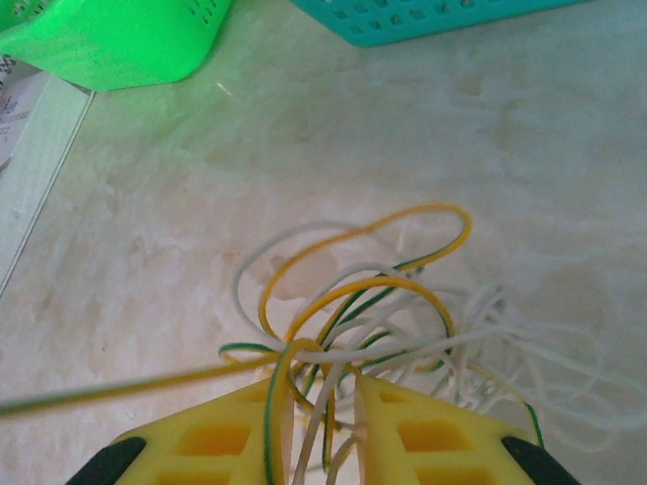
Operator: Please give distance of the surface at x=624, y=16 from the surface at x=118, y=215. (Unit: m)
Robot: 0.313
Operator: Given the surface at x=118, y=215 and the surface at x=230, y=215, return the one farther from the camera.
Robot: surface at x=118, y=215
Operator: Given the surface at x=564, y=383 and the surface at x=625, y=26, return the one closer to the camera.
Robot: surface at x=564, y=383
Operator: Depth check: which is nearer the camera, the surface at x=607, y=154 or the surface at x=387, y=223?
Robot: surface at x=607, y=154
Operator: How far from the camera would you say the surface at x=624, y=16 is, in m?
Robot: 0.142
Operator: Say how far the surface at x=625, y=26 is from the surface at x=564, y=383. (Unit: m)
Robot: 0.127
